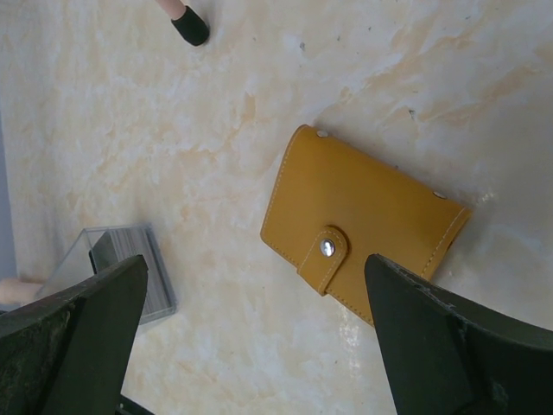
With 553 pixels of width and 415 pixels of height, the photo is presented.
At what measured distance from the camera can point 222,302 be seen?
0.985 feet

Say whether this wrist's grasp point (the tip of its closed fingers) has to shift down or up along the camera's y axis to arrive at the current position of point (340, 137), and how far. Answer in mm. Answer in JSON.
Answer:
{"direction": "up", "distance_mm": 63}

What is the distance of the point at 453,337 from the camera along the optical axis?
0.271 ft

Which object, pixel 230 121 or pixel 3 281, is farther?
pixel 3 281

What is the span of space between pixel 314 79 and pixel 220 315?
194mm

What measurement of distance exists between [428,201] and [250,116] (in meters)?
0.14

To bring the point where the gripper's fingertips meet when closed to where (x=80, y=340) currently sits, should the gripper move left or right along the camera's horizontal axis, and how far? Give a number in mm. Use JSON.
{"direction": "left", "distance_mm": 41}

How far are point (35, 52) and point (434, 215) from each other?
2.082ft

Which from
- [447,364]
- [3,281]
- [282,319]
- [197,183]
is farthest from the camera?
[3,281]

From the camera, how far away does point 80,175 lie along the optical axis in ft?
1.55

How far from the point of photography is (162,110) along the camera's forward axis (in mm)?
339

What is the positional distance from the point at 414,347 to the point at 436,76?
0.14m

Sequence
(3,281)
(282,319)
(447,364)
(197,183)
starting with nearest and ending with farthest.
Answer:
(447,364) → (282,319) → (197,183) → (3,281)

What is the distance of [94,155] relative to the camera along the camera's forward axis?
0.44 meters

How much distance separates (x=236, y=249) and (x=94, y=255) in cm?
13.5

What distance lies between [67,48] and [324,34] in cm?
40.6

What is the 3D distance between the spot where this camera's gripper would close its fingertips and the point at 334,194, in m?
0.07

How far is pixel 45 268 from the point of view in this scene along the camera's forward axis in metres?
0.59

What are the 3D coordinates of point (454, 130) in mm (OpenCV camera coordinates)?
(84, -37, 179)

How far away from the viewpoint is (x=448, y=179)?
0.18 meters

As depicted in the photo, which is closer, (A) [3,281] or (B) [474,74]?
(B) [474,74]

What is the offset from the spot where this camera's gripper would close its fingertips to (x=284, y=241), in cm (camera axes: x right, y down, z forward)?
(1.3, 0.0, 8.4)

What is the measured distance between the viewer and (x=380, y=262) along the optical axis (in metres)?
0.14

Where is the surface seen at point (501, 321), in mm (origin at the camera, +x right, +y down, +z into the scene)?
(51, 26, 85)

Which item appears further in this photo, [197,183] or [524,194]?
[197,183]

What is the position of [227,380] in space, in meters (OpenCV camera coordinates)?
(-0.040, 0.142, 0.303)

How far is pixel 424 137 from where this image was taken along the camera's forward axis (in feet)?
0.62
